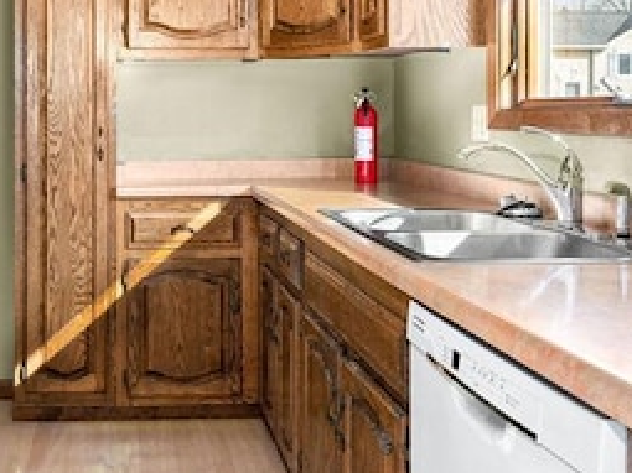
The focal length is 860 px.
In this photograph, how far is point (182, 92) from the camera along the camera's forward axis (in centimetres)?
351

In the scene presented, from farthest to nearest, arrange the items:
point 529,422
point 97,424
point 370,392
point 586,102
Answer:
point 97,424
point 586,102
point 370,392
point 529,422

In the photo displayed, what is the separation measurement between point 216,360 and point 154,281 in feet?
1.25

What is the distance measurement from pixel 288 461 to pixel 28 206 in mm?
1285

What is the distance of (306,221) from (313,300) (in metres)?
0.22

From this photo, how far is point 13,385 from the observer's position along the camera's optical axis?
341 cm

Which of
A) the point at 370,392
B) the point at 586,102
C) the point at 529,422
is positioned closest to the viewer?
the point at 529,422

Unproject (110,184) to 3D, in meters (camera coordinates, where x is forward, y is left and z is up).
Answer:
(3.16, 0.77, 0.19)

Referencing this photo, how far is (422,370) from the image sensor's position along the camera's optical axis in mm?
1572

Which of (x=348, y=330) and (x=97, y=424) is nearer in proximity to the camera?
(x=348, y=330)

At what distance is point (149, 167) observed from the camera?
351 centimetres

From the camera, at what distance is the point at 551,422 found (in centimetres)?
113

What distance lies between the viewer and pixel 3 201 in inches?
135

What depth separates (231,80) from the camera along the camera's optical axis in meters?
3.54

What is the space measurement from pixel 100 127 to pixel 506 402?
2231 millimetres

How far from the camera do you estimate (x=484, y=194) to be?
9.04 feet

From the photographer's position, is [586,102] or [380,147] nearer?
[586,102]

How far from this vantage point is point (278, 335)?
2.94 meters

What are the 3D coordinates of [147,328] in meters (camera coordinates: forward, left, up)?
(3.24, 0.64, -0.34)

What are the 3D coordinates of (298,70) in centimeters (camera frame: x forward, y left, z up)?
(359, 7, 70)

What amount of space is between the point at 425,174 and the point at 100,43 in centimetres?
130

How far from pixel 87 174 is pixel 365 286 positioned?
1.56m
